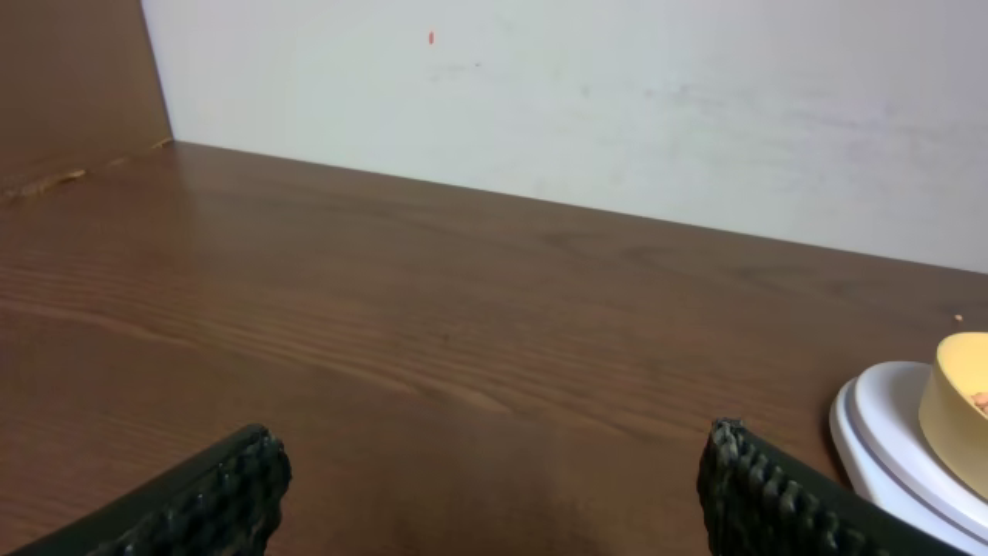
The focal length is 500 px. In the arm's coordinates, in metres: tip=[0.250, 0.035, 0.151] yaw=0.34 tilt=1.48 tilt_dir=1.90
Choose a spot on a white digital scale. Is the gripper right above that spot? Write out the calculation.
White digital scale: at (903, 481)
Spot straight below the gripper: below the picture
Offset right in the picture: about 0.236 m
Offset up in the picture: about 0.109 m
Picture right, in the arm's axes = (cos(yaw), sin(yaw)) = (cos(0.34), sin(0.34)) = (0.943, 0.333)
Picture up, in the arm's axes = (-sin(yaw), cos(yaw)) = (-0.333, 0.943)
Move = offset right * picture right + offset up * picture up = 0.236 * (0.943, 0.333) + 0.109 * (-0.333, 0.943) = (0.186, 0.181) m
Goal = tip + move = (0.250, 0.035) + (0.186, 0.181) = (0.436, 0.216) m
Length of the move = sqrt(0.186^2 + 0.181^2) = 0.260 m
Lined up (within 0.02 m)? 0.260 >= 0.02, so no
